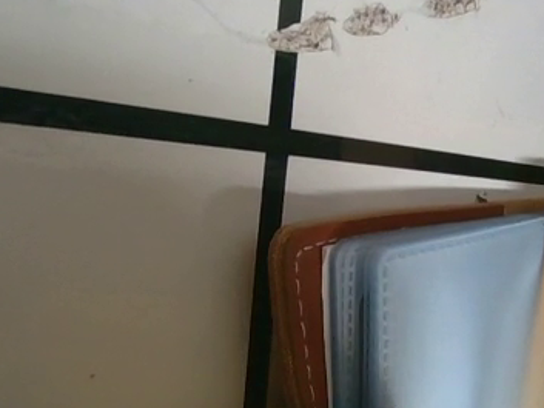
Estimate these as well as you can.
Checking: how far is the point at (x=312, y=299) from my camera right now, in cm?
8.5
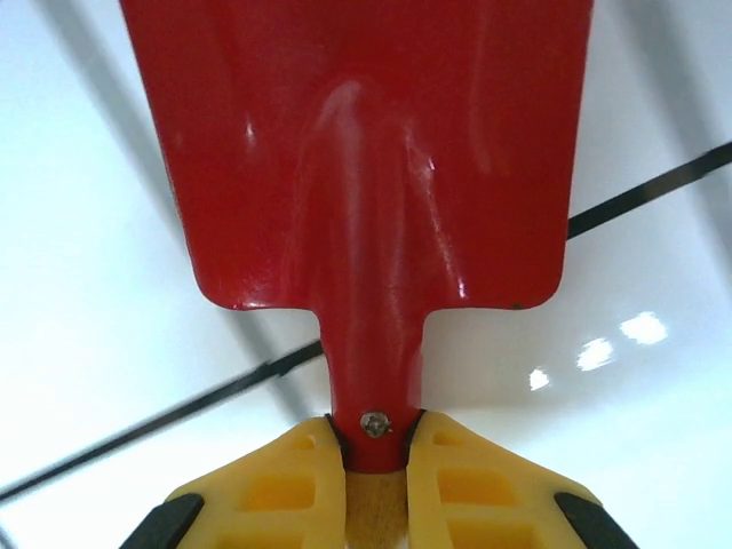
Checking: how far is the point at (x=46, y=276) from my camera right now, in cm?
10.8
